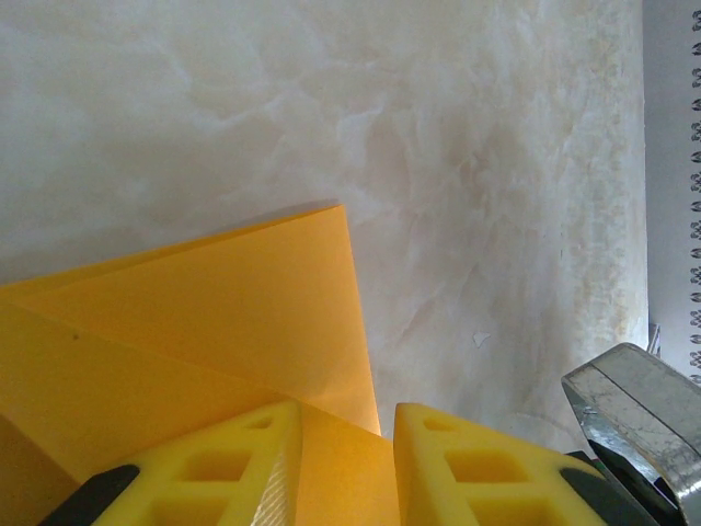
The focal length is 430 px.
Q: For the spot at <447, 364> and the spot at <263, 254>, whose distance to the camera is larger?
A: The spot at <447, 364>.
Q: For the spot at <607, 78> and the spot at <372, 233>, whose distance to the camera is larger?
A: The spot at <607, 78>.
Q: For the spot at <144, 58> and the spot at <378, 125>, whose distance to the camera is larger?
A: The spot at <378, 125>.
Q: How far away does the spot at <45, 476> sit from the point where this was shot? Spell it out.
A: Six centimetres.
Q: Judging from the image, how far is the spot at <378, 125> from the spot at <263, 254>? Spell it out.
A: Six centimetres.
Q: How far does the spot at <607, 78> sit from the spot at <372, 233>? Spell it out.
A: Thirty-two centimetres.
